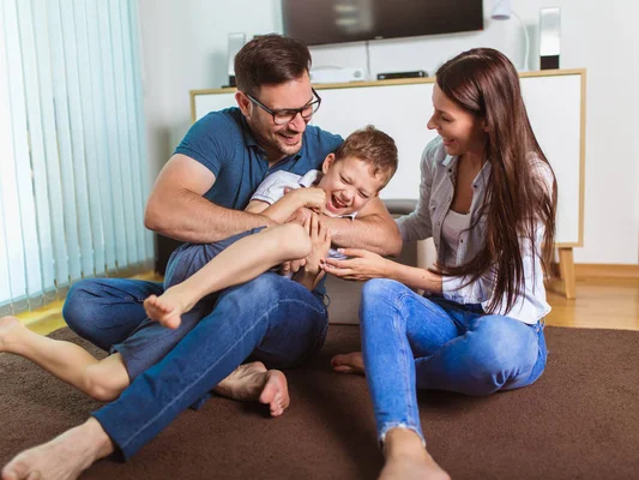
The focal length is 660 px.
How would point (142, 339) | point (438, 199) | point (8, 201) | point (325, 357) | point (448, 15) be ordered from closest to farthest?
point (142, 339), point (438, 199), point (325, 357), point (8, 201), point (448, 15)

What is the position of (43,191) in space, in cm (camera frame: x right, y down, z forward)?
(-120, -21, 289)

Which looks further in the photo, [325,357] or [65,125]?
[65,125]

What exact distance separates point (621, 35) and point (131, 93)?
246 centimetres

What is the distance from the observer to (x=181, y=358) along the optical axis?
125 centimetres

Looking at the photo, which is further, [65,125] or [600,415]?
[65,125]

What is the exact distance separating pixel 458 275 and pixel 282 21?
101 inches

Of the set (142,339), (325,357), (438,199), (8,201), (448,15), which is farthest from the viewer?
(448,15)

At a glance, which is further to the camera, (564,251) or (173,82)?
(173,82)

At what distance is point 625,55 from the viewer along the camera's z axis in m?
3.19

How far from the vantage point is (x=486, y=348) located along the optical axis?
1358mm

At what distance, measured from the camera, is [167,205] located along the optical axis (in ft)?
5.50

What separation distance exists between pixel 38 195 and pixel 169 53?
1.40m

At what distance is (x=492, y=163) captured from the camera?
57.6 inches

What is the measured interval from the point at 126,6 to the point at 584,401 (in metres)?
2.94

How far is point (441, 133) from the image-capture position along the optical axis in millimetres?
1530

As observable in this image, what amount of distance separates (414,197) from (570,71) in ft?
2.92

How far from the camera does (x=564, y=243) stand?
9.97ft

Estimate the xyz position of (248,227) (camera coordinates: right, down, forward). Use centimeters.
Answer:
(-17, -3, 163)

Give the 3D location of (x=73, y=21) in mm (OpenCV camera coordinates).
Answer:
(-1128, -1004, 3054)

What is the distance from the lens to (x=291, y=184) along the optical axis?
178cm

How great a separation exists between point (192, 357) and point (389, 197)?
2138 millimetres

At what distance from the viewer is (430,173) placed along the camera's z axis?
177 centimetres
